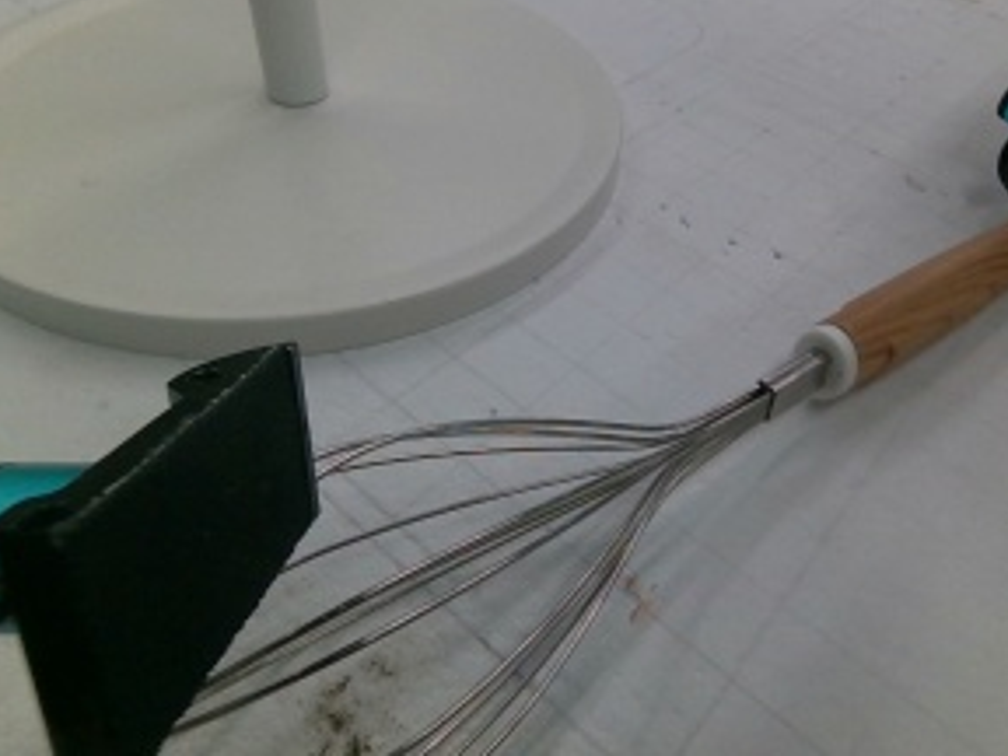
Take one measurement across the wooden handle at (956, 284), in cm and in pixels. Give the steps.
Physical size ≈ 1.8 cm
Edges: (940, 255), (973, 313)
Size in the image = √((973 − 940)² + (313 − 255)²) = 67 px
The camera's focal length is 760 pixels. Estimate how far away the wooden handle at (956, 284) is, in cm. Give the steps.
Distance from the camera = focal length × physical size / size in the image = 760 × 1.8 / 67 = 20.4 cm
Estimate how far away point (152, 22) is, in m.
0.265
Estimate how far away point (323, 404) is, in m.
0.173
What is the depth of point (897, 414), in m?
0.191
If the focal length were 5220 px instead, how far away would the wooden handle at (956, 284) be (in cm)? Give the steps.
Distance from the camera = focal length × physical size / size in the image = 5220 × 1.8 / 67 = 140.2 cm
